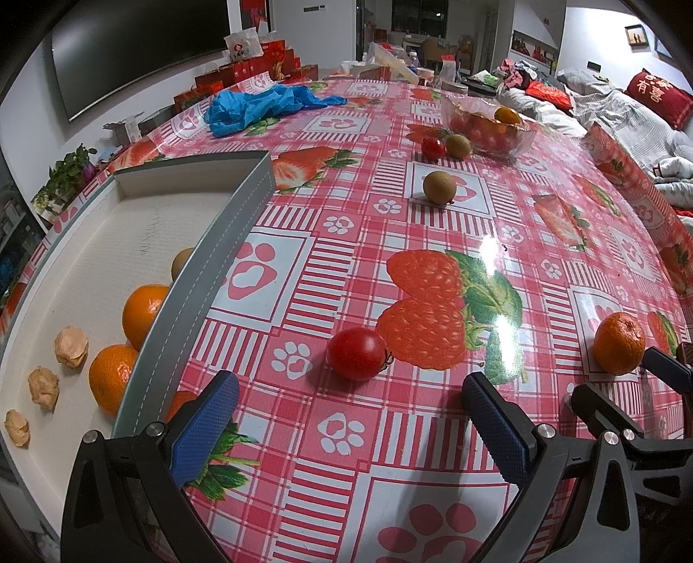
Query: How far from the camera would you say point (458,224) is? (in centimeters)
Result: The depth is 17.3 cm.
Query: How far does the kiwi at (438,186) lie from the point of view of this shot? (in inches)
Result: 6.7 in from the camera.
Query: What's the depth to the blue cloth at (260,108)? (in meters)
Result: Somewhere near 0.283 m.
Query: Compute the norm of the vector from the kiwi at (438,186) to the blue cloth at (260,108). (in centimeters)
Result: 27.8 cm or so.
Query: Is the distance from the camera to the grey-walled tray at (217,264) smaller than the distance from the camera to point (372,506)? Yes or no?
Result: No.
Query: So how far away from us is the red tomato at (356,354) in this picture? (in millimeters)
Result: Approximately 101 mm.
